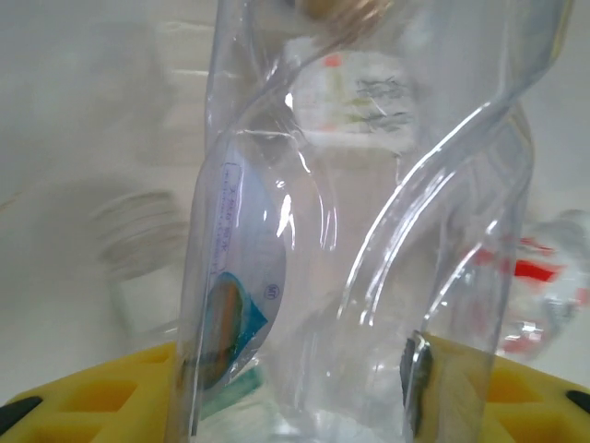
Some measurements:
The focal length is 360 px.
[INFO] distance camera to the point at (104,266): 7.3 inches
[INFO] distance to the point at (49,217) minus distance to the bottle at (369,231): -2.5 inches
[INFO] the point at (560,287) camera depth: 8.2 inches
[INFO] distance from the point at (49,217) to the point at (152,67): 4.1 inches
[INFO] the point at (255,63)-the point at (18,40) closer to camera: The point at (18,40)
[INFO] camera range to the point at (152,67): 8.6 inches
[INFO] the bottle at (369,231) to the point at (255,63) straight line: 5.3 inches
